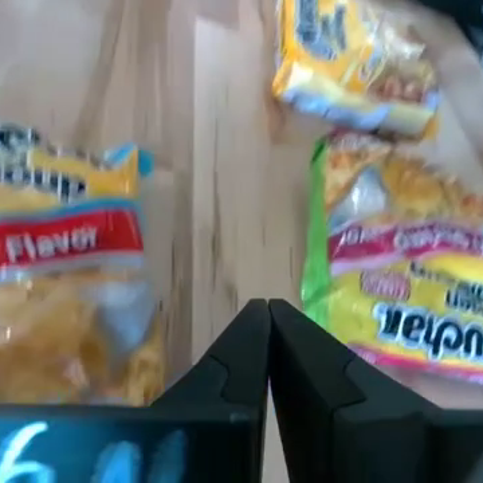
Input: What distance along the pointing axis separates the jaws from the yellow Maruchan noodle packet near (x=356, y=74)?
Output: around 178 millimeters
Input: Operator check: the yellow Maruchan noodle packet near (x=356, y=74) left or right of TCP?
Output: right
